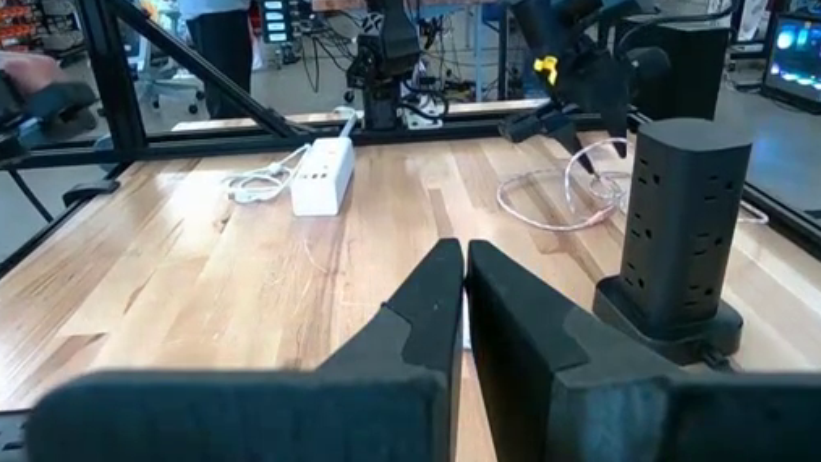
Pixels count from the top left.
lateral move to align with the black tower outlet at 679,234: right 14.2 cm
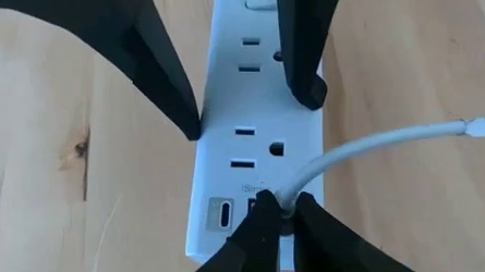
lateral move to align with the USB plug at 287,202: left 0.1 cm
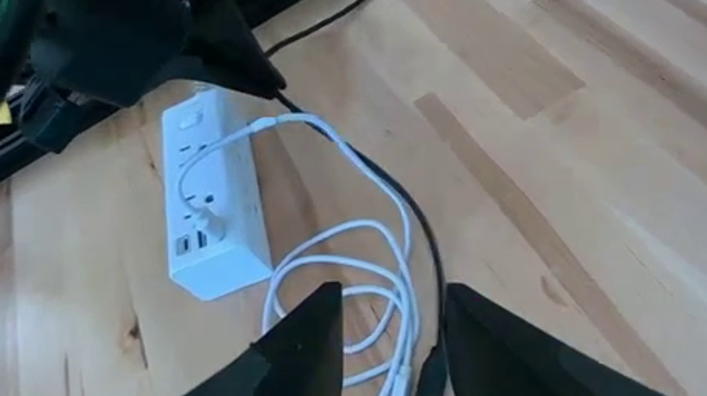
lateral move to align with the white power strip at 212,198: left 9.1 cm
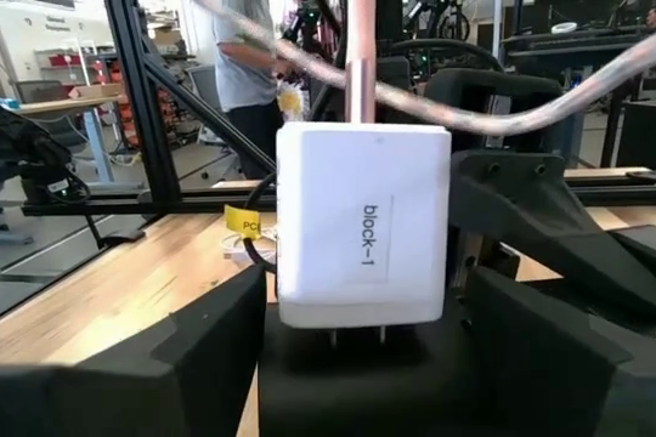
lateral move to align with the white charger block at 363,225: left 0.4 cm
